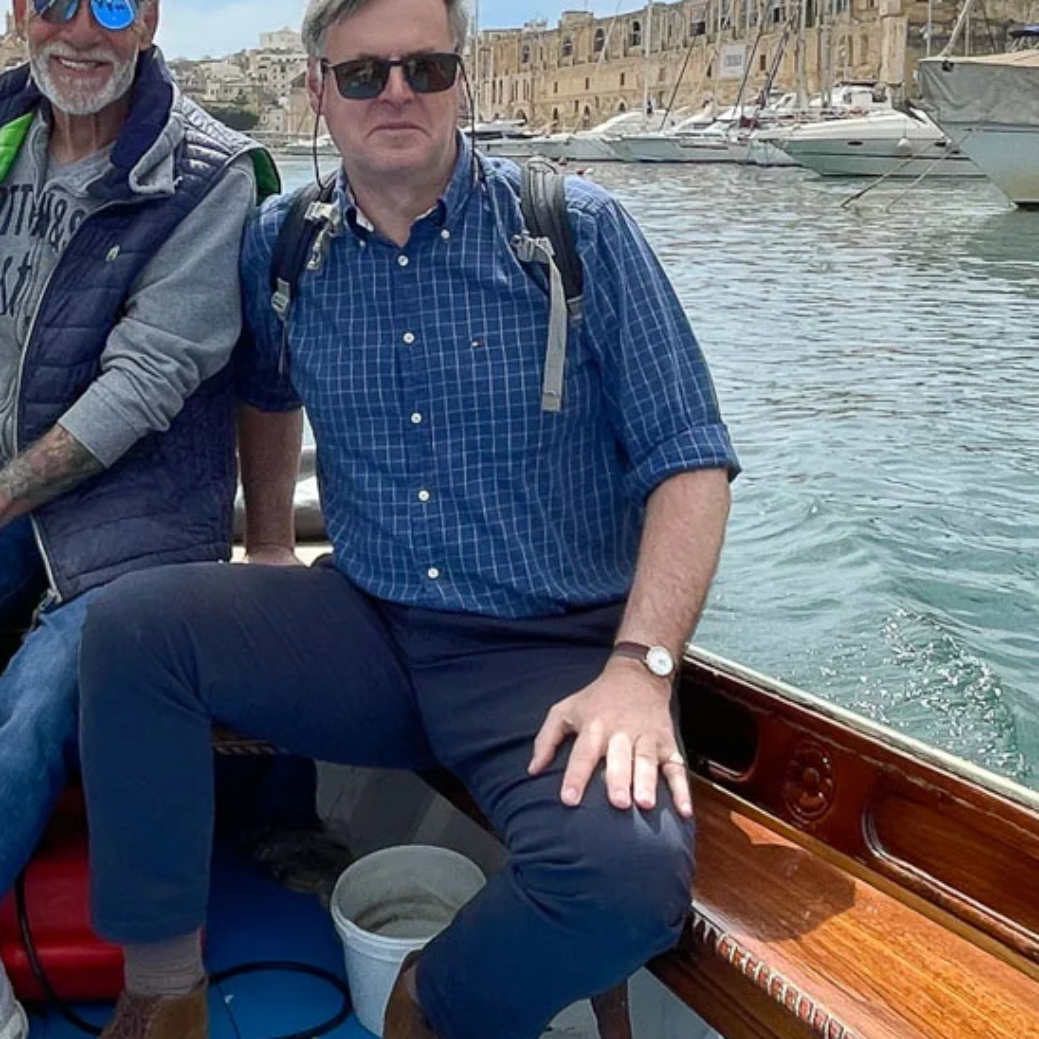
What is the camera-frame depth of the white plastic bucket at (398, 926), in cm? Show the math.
Edge pixels: (466, 856), (355, 1018)
Actual span across the line of sight ≈ 34.5 cm
Span in pixels = √((466 − 355)² + (1018 − 856)²) = 196 px
Focal length ≈ 1520 px
Depth = focal length × actual span ÷ span in pixels = 1520 × 34.5 ÷ 196 = 267.6 cm
